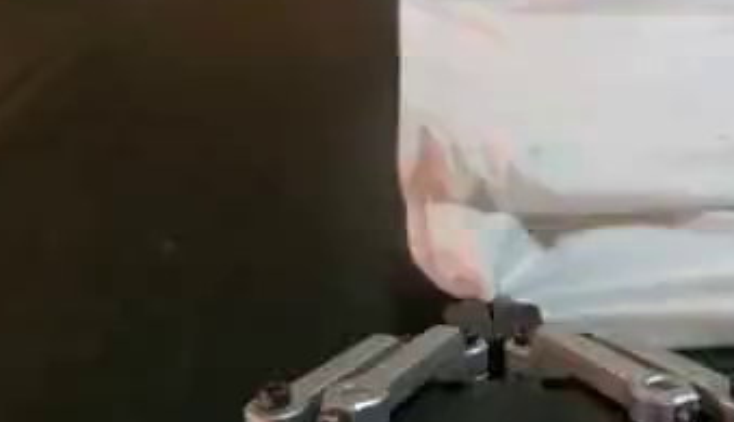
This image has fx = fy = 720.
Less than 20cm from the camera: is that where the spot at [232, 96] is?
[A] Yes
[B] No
B

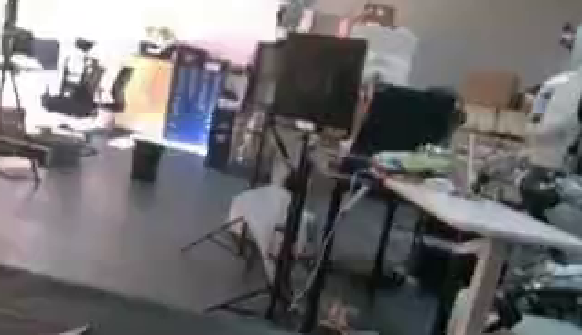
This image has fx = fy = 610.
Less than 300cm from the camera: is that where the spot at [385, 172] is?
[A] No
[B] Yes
B

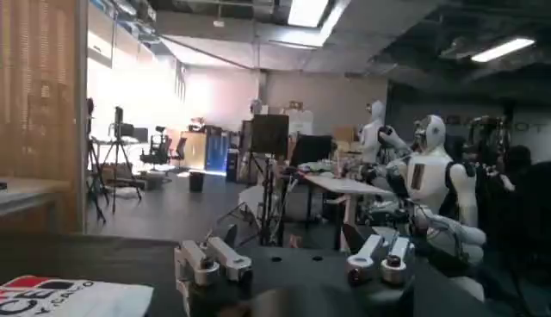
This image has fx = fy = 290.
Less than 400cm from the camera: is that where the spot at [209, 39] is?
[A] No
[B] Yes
A

